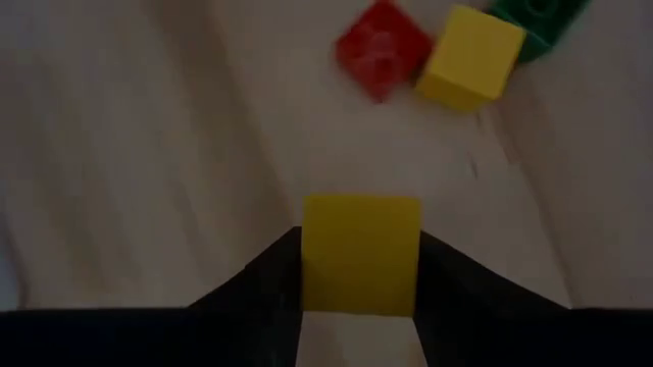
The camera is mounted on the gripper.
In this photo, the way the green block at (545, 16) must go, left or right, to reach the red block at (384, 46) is left.
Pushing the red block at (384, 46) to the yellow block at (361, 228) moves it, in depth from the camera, closer
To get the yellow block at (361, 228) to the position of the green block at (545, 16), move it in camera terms 7.9 cm right, 7.8 cm up and 5.1 cm forward.
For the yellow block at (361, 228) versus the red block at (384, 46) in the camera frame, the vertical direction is down.
